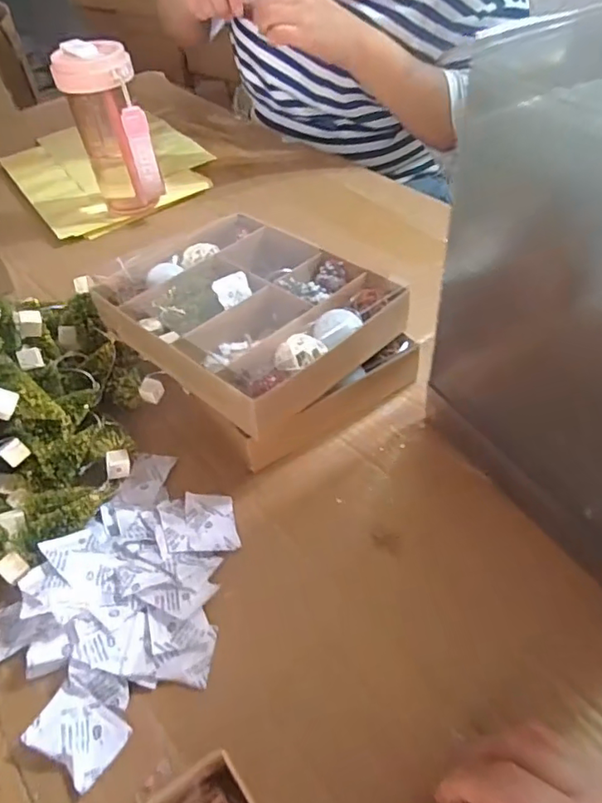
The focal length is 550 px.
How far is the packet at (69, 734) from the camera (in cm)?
29.6
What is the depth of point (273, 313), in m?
0.425
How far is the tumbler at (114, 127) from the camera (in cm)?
64.1
